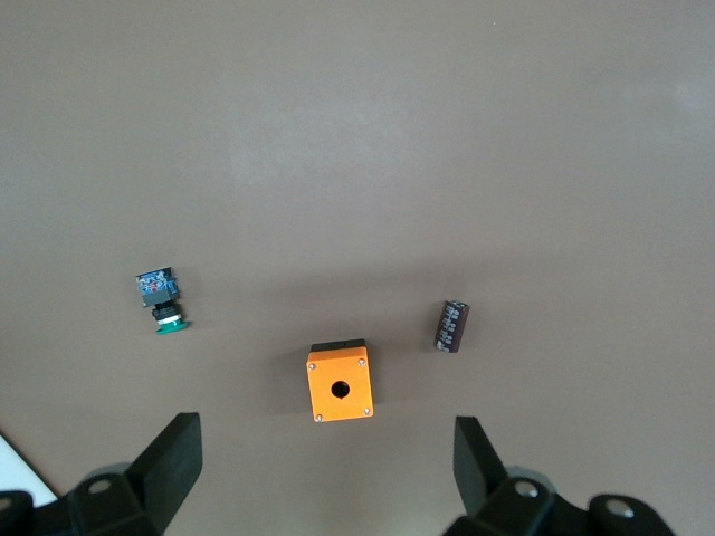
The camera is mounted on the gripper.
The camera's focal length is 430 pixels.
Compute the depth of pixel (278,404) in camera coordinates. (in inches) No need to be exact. 23 in
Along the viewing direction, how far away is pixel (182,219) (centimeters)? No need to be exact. 53 cm
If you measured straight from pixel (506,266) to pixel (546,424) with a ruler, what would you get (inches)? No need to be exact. 9 in
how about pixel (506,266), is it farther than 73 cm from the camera No
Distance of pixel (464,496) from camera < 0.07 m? No
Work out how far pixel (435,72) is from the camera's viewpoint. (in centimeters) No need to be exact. 51 cm
